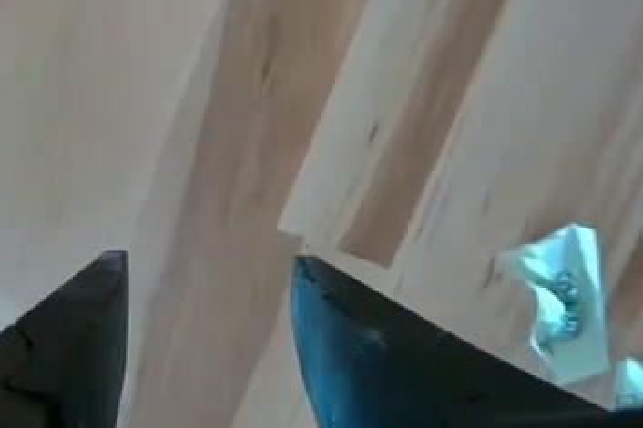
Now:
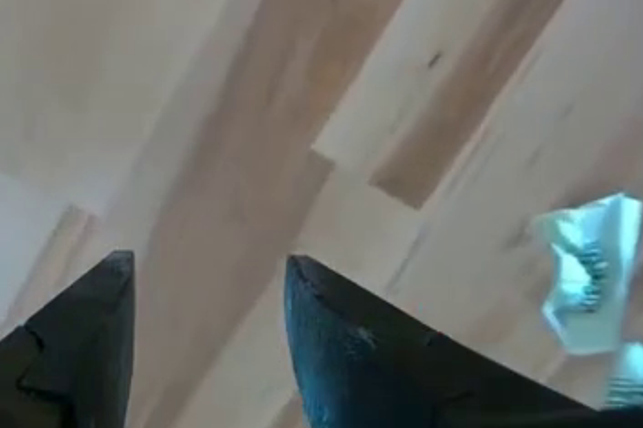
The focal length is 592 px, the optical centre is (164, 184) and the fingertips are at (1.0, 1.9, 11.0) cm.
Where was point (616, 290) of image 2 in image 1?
[594, 312]
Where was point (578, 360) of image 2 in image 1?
[575, 385]
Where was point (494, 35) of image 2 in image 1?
[425, 100]
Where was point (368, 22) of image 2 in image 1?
[308, 107]
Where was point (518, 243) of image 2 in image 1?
[490, 282]
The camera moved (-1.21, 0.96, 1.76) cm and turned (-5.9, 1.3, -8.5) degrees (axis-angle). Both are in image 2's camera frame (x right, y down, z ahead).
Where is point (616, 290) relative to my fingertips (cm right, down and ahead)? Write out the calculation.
In image 1: (594, 312)
Lens distortion: small
With the camera's turn undone = (594, 312) rotated by (5.9, -1.3, 8.5) degrees = (547, 307)
Disparity in x = 547 - 616 = -69 px
Pixels from centre = 547 - 164 = 383 px
Depth = (focal length * move right - pixels from centre * move ahead) / disparity = (592 * (-1.21) - 383 * 1.76) / (-69) = (-716.32 - 674.08) / (-69) = -1390.4 / (-69) = 20.2 cm
Right of the camera ~ 15.7 cm
Down from the camera ~ 3.6 cm
From the fingertips = (right, down, depth) - fingertips = (15.7, 3.6, 20.2) - (1.0, 1.9, 11.0) = (14.7, 1.7, 9.2) cm
Would the fingertips close on that exact spot? no
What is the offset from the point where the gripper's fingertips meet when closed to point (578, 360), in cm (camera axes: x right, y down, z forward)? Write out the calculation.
In image 1: (575, 385)
Lens distortion: small
With the camera's turn undone = (575, 385) rotated by (5.9, -1.3, 8.5) degrees = (514, 371)
Disparity in x = 514 - 578 = -64 px
Pixels from centre = 514 - 164 = 350 px
Depth = (focal length * move right - pixels from centre * move ahead) / disparity = (592 * (-1.21) - 350 * 1.76) / (-64) = (-716.32 - 616) / (-64) = -1332.32 / (-64) = 20.8 cm
Right of the camera ~ 14.7 cm
Down from the camera ~ 6.3 cm
From the fingertips = (right, down, depth) - fingertips = (14.7, 6.3, 20.8) - (1.0, 1.9, 11.0) = (13.7, 4.4, 9.8) cm
Would the fingertips close on that exact spot? no
